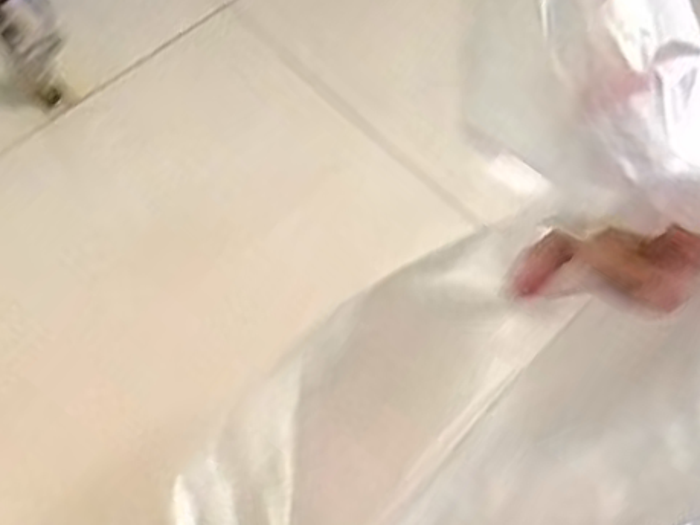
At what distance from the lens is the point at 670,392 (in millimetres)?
334

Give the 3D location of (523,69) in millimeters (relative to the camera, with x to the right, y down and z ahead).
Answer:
(53, -59, 291)

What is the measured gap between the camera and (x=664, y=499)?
0.337m

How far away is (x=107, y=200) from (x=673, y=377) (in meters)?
0.770

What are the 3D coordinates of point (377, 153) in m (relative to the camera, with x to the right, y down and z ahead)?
(0.027, -0.105, 0.928)

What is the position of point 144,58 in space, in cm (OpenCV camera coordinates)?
(-21.2, -20.9, 99.6)

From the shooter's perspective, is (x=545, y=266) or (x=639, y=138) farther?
(x=545, y=266)

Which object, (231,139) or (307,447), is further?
(231,139)

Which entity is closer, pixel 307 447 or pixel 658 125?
pixel 658 125

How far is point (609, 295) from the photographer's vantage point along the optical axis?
0.349 meters

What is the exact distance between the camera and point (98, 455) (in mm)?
986

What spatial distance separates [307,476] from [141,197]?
0.646 metres

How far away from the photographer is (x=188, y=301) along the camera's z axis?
101.4 cm

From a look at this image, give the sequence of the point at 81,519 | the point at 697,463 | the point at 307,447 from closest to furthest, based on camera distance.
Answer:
the point at 697,463, the point at 307,447, the point at 81,519

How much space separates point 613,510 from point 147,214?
75.0 centimetres

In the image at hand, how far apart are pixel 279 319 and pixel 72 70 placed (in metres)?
0.327

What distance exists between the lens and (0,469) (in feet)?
3.134

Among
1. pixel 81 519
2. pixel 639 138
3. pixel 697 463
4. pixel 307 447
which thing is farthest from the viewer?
pixel 81 519

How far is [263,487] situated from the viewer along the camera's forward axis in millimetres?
433

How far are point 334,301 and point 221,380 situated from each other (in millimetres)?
150

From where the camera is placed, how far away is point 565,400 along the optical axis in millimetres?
351

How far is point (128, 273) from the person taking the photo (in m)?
1.009

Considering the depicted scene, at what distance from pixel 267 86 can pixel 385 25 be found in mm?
138
